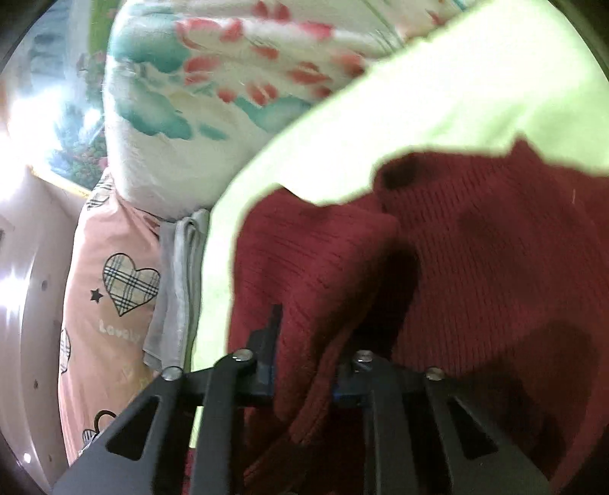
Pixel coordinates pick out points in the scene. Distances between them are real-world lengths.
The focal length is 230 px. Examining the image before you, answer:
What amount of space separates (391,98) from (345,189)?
9.5 cm

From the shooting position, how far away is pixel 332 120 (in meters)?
0.222

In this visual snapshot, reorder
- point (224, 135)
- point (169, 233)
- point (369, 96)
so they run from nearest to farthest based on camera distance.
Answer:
1. point (369, 96)
2. point (224, 135)
3. point (169, 233)

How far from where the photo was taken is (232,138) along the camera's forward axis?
33.7cm

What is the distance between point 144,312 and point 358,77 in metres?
0.786

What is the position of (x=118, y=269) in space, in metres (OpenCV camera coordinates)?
(-0.554, 0.053, 0.549)

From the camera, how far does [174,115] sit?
0.942 ft

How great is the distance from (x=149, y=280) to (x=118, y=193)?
30.3cm

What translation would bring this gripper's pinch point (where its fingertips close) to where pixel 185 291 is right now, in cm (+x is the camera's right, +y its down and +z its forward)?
(-27.5, 5.9, 37.2)

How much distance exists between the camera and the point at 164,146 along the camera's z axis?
1.156 ft

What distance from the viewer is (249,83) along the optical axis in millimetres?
243

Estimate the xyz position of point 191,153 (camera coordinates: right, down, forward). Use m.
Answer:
(-0.202, -0.179, 0.370)

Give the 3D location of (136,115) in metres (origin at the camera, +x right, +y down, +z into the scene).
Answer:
(-0.278, -0.229, 0.272)

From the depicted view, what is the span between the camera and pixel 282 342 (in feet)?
0.279

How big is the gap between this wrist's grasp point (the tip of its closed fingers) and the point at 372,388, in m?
0.073

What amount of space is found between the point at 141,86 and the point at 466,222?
1.349ft

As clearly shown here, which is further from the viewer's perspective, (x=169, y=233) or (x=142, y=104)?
(x=169, y=233)

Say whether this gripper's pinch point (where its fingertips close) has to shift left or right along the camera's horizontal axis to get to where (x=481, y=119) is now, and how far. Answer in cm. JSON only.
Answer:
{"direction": "right", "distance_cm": 10.7}

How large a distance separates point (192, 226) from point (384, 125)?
1.581 ft

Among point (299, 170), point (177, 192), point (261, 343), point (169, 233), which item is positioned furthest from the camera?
point (169, 233)

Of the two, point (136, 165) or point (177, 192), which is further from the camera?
point (177, 192)

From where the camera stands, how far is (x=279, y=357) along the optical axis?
7.9 cm

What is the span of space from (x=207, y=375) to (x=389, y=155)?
17.1 centimetres

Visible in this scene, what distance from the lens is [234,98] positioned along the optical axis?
10.40 inches

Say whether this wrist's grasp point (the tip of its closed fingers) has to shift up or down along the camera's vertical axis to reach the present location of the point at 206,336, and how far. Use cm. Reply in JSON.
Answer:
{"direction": "down", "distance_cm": 13.7}

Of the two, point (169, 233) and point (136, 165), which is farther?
point (169, 233)

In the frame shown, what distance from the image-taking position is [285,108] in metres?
0.280
